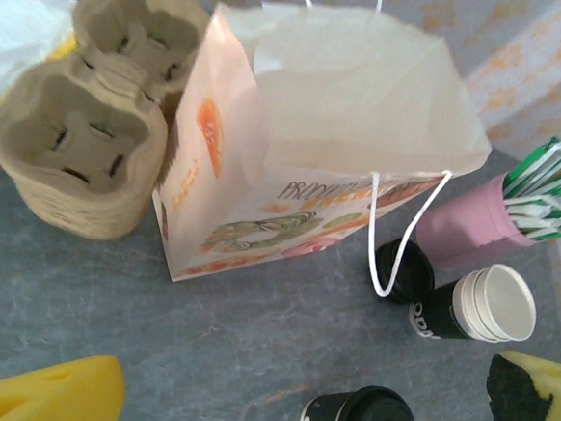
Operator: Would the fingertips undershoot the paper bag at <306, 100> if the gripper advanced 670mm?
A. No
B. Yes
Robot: A
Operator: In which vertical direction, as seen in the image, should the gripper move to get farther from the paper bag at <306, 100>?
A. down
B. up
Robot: A
